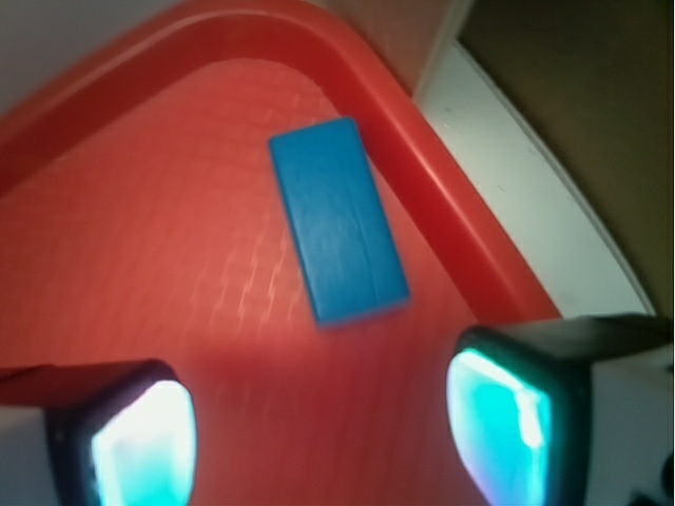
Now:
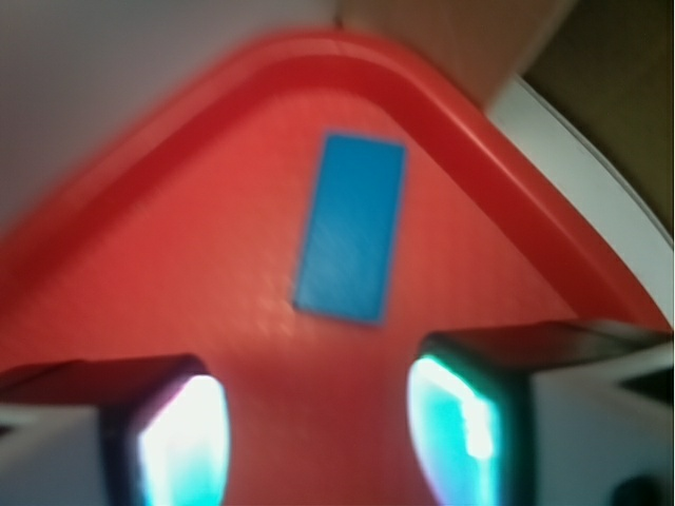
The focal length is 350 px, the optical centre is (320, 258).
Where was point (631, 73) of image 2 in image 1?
[585, 62]
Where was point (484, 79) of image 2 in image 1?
[413, 56]
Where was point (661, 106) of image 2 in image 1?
[615, 101]
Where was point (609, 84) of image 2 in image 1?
[563, 74]
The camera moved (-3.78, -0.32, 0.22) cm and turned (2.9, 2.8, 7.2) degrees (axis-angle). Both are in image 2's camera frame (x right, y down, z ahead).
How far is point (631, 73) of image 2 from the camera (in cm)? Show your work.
In image 1: (585, 62)
Lens distortion: too large to triangulate
Depth by eye ≈ 11.1 cm
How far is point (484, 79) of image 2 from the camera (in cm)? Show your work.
In image 1: (413, 56)
Lens distortion: too large to triangulate
Depth by eye ≈ 11.1 cm
